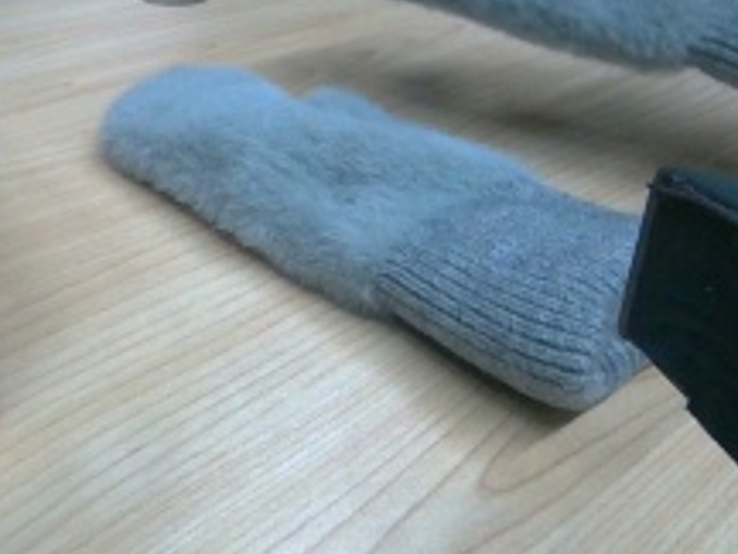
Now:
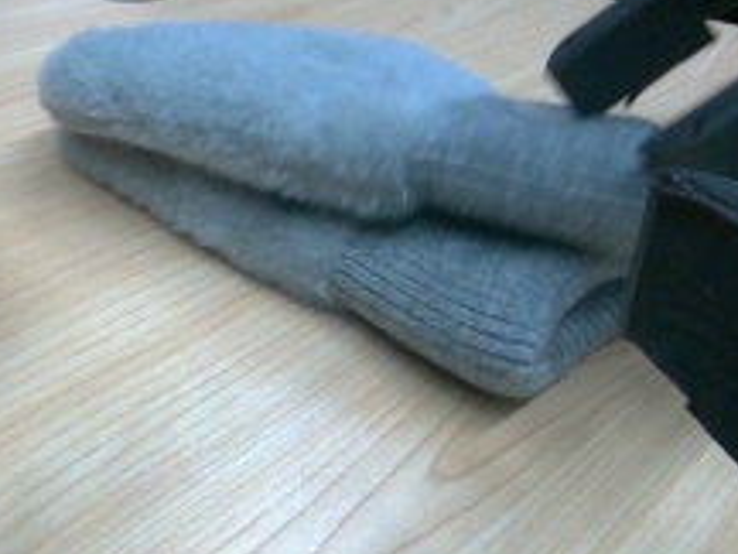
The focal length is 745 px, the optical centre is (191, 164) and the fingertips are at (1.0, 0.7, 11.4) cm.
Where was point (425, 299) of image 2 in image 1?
[474, 305]
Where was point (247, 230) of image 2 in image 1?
[293, 233]
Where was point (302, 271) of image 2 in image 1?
[347, 276]
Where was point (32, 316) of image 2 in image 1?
[76, 313]
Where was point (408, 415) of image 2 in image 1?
[456, 425]
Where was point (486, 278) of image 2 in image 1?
[537, 284]
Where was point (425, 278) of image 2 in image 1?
[474, 284]
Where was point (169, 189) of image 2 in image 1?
[214, 189]
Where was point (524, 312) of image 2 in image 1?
[577, 319]
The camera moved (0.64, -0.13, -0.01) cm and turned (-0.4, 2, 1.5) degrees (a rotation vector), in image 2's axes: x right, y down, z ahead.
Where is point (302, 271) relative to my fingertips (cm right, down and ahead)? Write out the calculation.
Same point in image 1: (347, 276)
Lens distortion: small
Corrected for the turn = (347, 276) rotated by (0.4, -2, -1.5) degrees = (323, 266)
Disparity in x = 323 - 302 = 21 px
Pixels from centre = 323 - 191 = 132 px
Depth = (focal length · move right - pixels from centre · move ahead) / disparity = (745 · 0.64 - 132 · (-0.01)) / 21 = (476.8 - (-1.32)) / 21 = 478.12 / 21 = 22.8 cm
Right of the camera = (x - centre x) · depth / focal length = (302 - 191) · 22.8 / 745 = 3.4 cm
Down from the camera = (y - centre y) · depth / focal length = (271 - 164) · 22.8 / 745 = 3.3 cm
Offset = (right, down, depth) - fingertips = (3.4, 3.3, 22.8) - (1.0, 0.7, 11.4) = (2.4, 2.6, 11.4) cm
Is that point where the fingertips would close? no
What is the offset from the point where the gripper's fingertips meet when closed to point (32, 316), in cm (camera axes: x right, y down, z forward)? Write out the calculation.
Same point in image 1: (76, 313)
Lens distortion: small
Corrected for the turn = (76, 313) rotated by (0.4, -2, -1.5) degrees = (53, 312)
Disparity in x = 53 - 32 = 21 px
Pixels from centre = 53 - 191 = -138 px
Depth = (focal length · move right - pixels from centre · move ahead) / disparity = (745 · 0.64 - (-138) · (-0.01)) / 21 = (476.8 - 1.38) / 21 = 475.42 / 21 = 22.6 cm
Right of the camera = (x - centre x) · depth / focal length = (32 - 191) · 22.6 / 745 = -4.8 cm
Down from the camera = (y - centre y) · depth / focal length = (316 - 164) · 22.6 / 745 = 4.6 cm
Offset = (right, down, depth) - fingertips = (-4.8, 4.6, 22.6) - (1.0, 0.7, 11.4) = (-5.8, 3.9, 11.2) cm
Is that point where the fingertips would close? no
